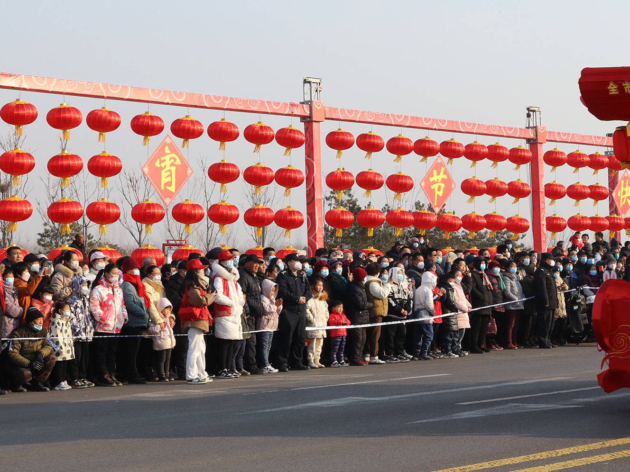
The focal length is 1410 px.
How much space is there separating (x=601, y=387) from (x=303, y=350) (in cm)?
892

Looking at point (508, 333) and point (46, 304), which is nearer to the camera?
point (46, 304)

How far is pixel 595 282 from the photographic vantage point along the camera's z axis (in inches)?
1126

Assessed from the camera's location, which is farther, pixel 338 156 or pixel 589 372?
pixel 338 156

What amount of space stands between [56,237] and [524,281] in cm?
2033

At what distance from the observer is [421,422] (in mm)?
13022

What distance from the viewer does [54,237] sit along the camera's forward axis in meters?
44.2

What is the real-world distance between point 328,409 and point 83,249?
14.8 metres

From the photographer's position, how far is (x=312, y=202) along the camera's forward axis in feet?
88.3

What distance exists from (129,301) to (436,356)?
22.8 ft

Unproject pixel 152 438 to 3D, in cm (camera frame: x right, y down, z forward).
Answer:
(-139, 173, 1226)

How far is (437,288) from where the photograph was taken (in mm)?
25311

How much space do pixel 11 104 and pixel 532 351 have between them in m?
10.3

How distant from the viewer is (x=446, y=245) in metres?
43.6

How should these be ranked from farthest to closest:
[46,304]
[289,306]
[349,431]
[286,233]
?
[286,233], [289,306], [46,304], [349,431]

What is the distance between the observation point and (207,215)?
24575mm

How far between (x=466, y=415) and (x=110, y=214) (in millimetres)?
10496

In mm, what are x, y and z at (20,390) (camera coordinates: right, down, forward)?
(-3855, 2025, 18861)

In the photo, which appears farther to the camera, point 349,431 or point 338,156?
point 338,156

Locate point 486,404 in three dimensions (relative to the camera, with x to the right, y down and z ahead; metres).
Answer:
(1.80, 1.76, 14.70)

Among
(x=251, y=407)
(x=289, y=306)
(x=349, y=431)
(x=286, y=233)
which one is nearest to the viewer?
(x=349, y=431)

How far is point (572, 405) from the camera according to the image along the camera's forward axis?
46.4 ft

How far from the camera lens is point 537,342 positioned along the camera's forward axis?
27235 mm
